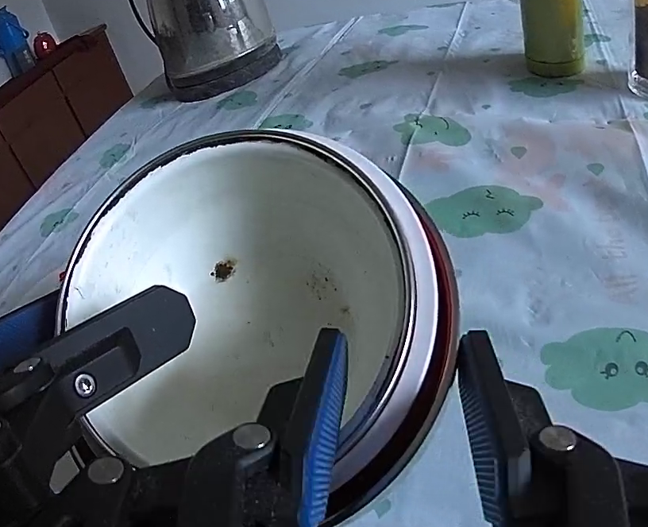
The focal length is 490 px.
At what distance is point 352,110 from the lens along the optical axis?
0.430 meters

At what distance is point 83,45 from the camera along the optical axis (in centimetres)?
203.2

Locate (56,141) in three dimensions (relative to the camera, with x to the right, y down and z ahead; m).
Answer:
(-1.268, -0.523, 1.984)

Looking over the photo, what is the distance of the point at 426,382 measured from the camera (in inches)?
4.25

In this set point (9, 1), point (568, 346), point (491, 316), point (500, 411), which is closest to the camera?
point (500, 411)

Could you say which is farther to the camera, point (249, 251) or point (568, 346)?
point (568, 346)

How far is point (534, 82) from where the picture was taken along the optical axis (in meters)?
0.384

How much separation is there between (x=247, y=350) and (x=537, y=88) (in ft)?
1.132

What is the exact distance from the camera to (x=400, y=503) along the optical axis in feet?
0.585

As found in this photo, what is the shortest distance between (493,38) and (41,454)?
0.550 m

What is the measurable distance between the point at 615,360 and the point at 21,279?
18.66 inches

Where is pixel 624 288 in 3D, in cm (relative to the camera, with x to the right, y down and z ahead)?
(14.9, 1.5, 21.1)

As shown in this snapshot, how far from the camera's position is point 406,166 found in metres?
0.339

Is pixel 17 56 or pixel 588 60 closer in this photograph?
pixel 588 60

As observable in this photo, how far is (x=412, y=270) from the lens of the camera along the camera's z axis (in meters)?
0.121

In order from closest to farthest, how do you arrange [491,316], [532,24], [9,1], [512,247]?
[491,316] → [512,247] → [532,24] → [9,1]

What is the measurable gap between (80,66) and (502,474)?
2.524 meters

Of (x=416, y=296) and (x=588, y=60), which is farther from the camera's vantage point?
(x=588, y=60)

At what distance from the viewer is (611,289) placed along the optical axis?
0.214 meters

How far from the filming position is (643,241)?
227 millimetres

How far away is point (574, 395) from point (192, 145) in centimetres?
18.1

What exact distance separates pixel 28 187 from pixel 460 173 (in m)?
2.124

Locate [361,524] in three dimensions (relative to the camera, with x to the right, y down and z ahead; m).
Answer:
(0.012, 0.105, 0.176)
